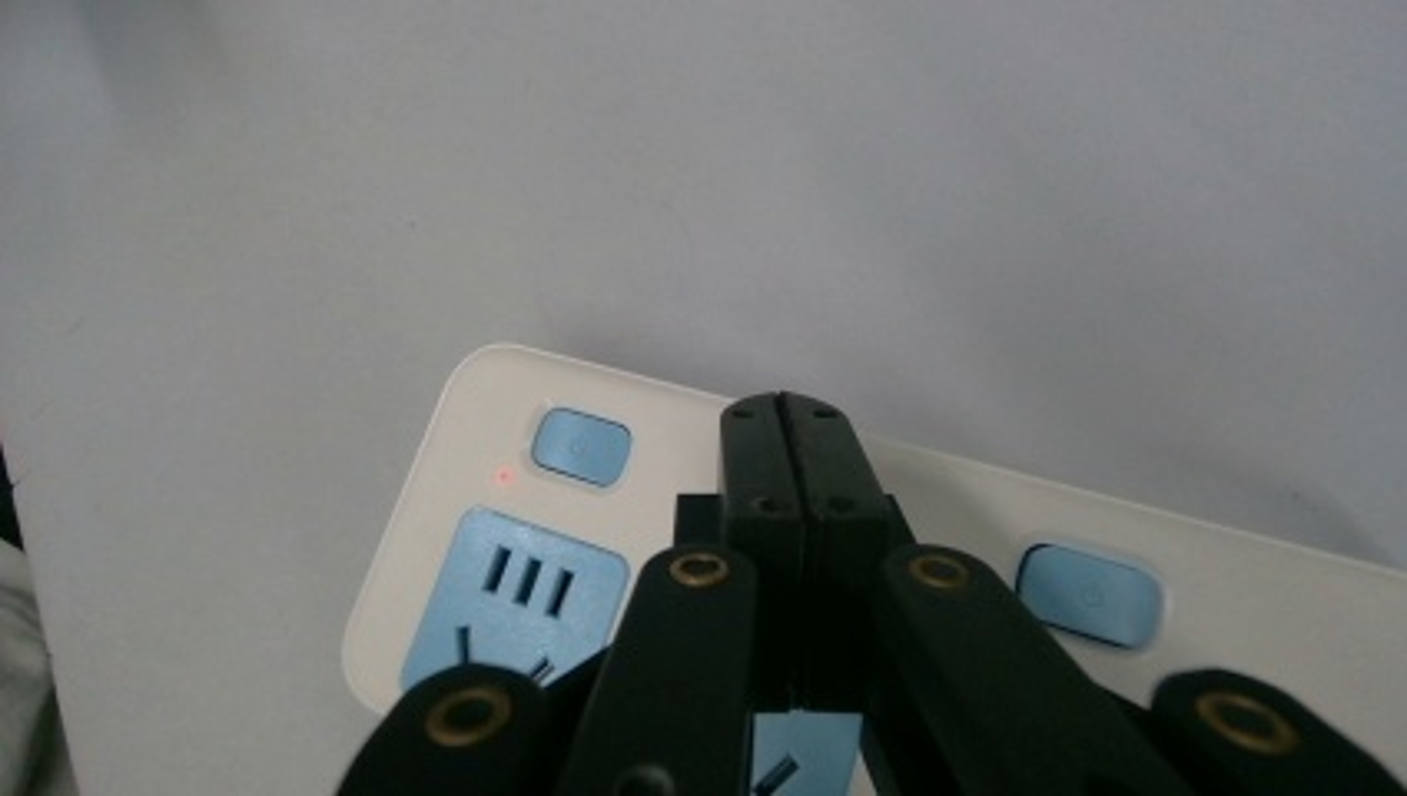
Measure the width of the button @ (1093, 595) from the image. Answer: Roughly 1.1 centimeters.
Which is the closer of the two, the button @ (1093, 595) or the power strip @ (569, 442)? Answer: The button.
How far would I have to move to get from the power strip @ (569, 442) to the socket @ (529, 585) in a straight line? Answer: Roughly 2.5 centimeters.
